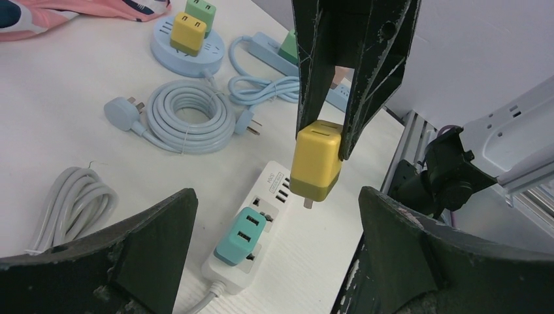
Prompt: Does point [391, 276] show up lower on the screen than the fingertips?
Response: Yes

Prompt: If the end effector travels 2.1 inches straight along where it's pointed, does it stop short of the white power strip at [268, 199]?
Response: Yes

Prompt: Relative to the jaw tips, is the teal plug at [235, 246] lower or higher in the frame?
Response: Lower

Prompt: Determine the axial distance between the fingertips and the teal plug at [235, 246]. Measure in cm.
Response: 1.3

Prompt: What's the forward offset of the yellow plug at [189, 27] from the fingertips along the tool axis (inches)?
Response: 11.7

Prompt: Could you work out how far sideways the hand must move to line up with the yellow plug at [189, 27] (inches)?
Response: left 4.7

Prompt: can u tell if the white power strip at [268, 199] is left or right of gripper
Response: left

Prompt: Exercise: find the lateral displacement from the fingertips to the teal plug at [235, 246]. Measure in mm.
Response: left 37

